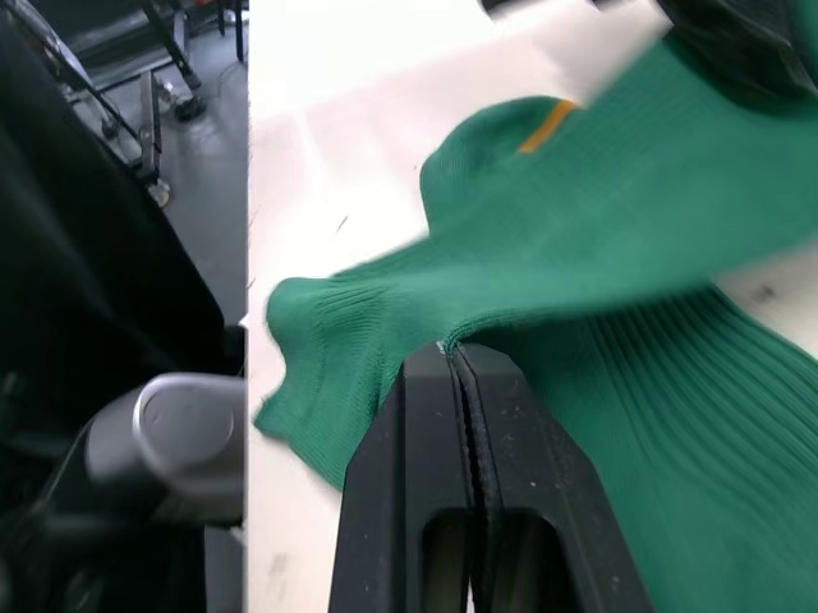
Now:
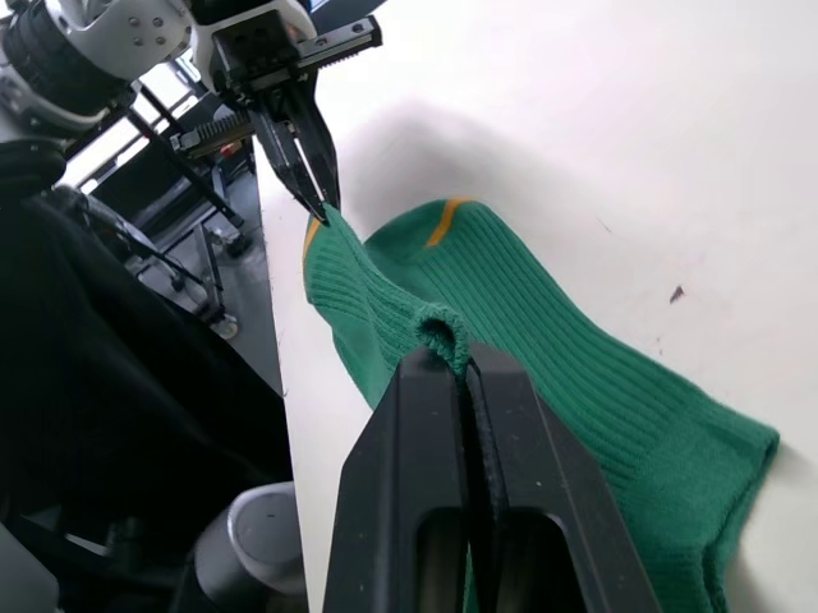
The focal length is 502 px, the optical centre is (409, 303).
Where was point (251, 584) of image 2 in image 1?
[149, 476]
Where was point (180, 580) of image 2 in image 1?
[67, 453]
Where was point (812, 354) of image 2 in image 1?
out of view
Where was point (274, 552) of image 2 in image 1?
[183, 448]
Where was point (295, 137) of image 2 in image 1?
out of view
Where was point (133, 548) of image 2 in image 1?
[9, 405]
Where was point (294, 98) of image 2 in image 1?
out of view
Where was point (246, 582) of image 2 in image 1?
[144, 474]
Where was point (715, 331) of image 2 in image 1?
out of view
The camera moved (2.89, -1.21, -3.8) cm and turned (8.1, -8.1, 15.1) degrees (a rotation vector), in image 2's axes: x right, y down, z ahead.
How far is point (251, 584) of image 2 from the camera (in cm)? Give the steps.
In image 1: (149, 476)
Lens distortion: small
With the camera's turn undone = (149, 476) rotated by (-8.1, 8.1, -15.1) degrees = (281, 602)
Disparity in x = 281 - 251 = 30 px
Pixels from centre = 281 - 409 = -128 px
Depth = (focal length * move right - pixels from centre * move ahead) / disparity = (502 * 2.89 - (-128) * (-3.8)) / 30 = (1450.78 - 486.4) / 30 = 964.38 / 30 = 32.1 cm
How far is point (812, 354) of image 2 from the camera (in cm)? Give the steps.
In image 1: out of view, so can't triangulate
Depth ≈ 13.0 cm
